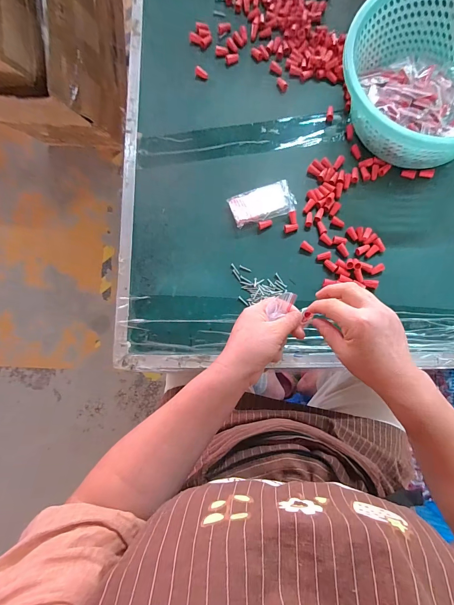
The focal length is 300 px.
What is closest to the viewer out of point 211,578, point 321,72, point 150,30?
point 211,578

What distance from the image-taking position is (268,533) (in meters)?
0.172

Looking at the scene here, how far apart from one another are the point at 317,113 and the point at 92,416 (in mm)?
1251

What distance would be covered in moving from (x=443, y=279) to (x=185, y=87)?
564 mm

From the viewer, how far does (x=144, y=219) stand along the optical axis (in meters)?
0.549

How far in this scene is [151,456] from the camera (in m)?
0.297

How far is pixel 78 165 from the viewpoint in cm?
145.0

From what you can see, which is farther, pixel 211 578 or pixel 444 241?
pixel 444 241

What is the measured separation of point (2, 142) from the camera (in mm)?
1497

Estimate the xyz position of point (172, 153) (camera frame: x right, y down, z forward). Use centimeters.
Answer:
(-8.7, -24.9, 57.4)

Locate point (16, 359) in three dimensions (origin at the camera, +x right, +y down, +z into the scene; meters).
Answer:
(-0.856, 0.255, 1.338)

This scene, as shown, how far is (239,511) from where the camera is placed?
0.661ft

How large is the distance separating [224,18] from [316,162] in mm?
335

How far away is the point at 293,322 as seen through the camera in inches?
14.16

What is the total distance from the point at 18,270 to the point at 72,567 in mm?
1479

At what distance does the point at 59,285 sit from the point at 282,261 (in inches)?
47.11

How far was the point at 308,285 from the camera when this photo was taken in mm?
477

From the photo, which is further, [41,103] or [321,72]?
[41,103]

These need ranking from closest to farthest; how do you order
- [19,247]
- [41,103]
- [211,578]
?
[211,578] → [41,103] → [19,247]

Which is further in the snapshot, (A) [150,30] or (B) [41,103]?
(B) [41,103]

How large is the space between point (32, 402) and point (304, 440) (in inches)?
50.59

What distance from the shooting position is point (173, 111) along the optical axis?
1.973 ft

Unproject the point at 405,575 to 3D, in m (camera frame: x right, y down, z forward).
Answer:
(0.102, 0.156, 0.142)
